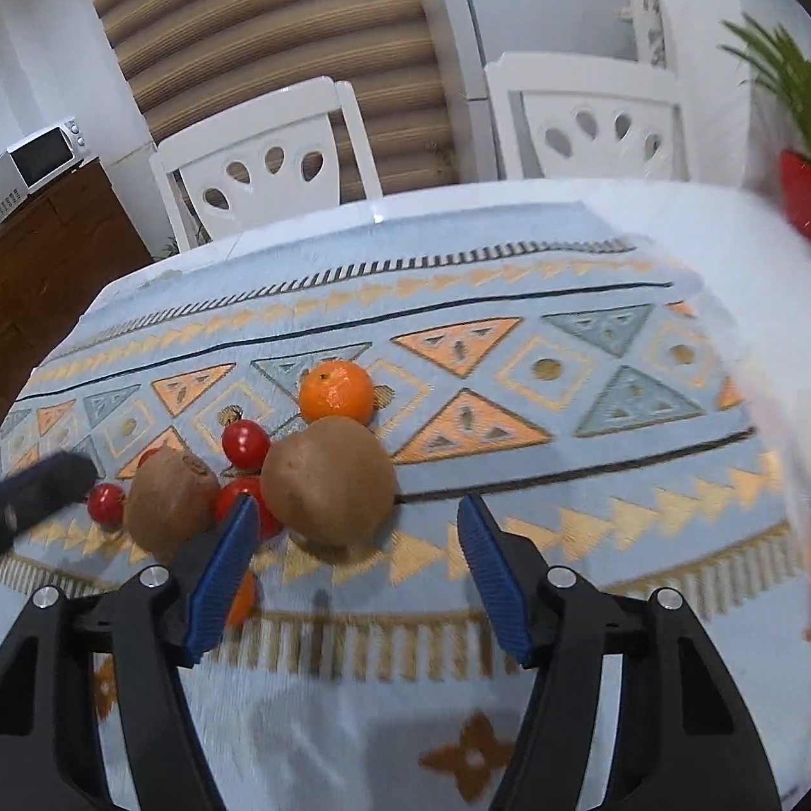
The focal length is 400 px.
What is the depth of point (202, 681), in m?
0.15
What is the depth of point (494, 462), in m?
0.19
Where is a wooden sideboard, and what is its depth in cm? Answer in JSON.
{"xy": [30, 289], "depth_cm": 98.0}
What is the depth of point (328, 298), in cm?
29.9
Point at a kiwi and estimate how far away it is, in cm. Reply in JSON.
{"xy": [329, 476], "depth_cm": 15.6}
